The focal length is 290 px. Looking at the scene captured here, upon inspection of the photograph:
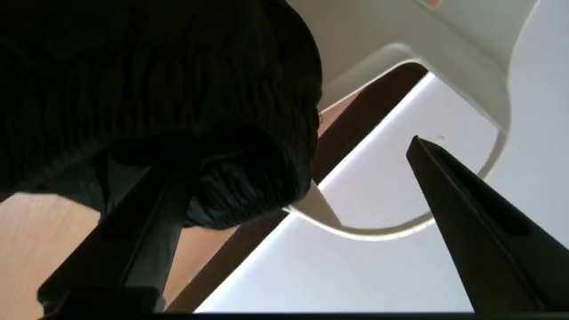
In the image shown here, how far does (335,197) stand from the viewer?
0.674m

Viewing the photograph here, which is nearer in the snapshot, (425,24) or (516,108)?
(425,24)

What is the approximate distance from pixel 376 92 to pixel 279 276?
19.43 inches

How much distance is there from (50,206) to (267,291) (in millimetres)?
495

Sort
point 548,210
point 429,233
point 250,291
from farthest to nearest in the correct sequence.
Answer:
1. point 250,291
2. point 429,233
3. point 548,210

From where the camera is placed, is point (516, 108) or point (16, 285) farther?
point (16, 285)

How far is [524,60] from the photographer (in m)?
0.470

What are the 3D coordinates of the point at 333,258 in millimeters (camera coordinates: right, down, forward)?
(113, 213, 630)

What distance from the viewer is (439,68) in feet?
0.798

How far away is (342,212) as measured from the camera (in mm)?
652

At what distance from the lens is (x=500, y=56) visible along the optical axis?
0.828ft

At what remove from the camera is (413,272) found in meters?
0.513

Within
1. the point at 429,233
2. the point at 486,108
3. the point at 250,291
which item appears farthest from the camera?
the point at 250,291

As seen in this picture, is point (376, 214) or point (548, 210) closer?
point (548, 210)

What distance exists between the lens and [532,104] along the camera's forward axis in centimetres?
45.0

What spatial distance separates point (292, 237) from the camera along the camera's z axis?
0.708 meters

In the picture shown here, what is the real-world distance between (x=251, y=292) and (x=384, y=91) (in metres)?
0.594

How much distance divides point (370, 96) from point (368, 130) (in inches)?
2.96

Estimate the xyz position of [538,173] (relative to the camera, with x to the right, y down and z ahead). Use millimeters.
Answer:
(383, 19, 427)

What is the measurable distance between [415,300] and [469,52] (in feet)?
1.392

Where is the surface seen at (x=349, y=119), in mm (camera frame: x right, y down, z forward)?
(158, -97, 675)

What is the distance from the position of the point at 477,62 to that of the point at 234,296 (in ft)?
2.468

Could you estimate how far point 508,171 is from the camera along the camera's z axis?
17.83 inches
